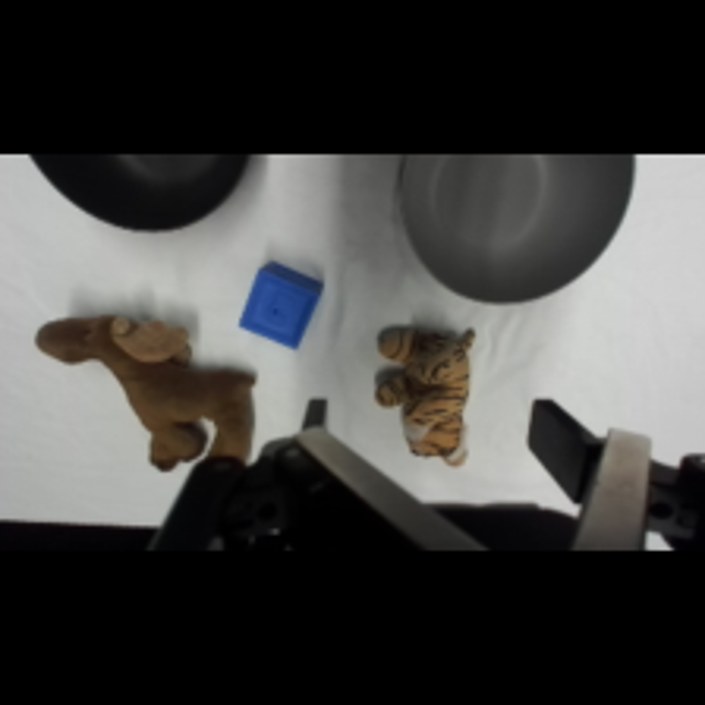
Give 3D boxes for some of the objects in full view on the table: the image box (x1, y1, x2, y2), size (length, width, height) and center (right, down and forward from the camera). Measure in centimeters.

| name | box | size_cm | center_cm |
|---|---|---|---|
| brown plush toy | [38, 318, 255, 472] | [18.3, 13.5, 6.0] | [-17.6, 3.3, 37.7] |
| tiger plush toy | [378, 330, 475, 466] | [13.3, 9.2, 7.8] | [7.2, 5.0, 37.7] |

